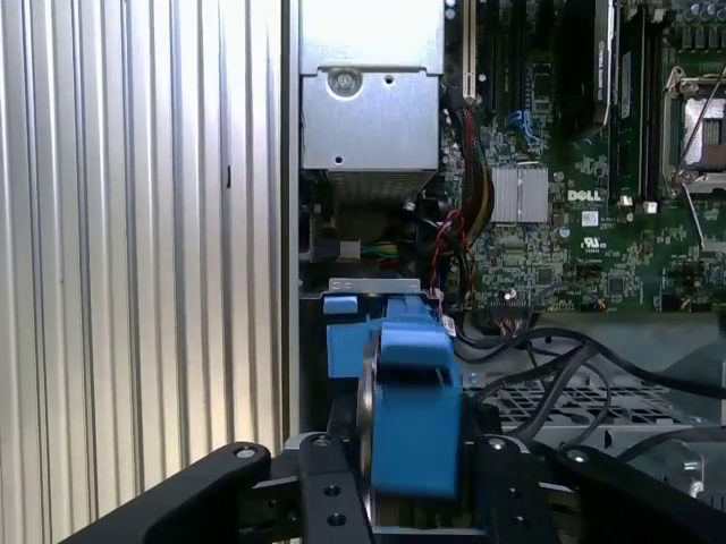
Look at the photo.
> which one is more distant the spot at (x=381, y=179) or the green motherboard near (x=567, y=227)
The green motherboard near (x=567, y=227) is further.
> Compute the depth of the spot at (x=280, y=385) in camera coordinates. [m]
The depth is 0.372 metres.
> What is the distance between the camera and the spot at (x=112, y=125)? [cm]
Depth: 36.5 centimetres.
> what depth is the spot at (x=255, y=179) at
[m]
0.369 metres, roughly.
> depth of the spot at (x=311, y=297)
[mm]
220 millimetres, roughly.
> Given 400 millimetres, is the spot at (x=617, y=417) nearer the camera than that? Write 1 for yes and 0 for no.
1
